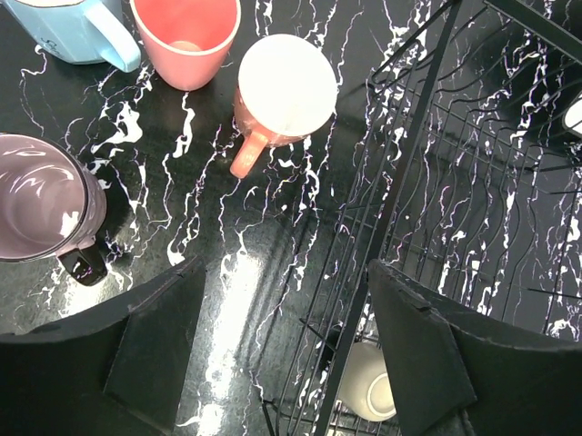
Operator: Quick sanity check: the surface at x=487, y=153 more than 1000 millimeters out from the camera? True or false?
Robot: False.
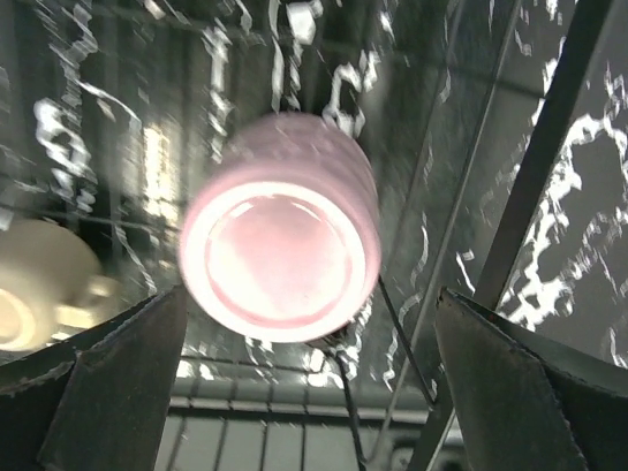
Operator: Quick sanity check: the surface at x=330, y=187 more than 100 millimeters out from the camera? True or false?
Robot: True.
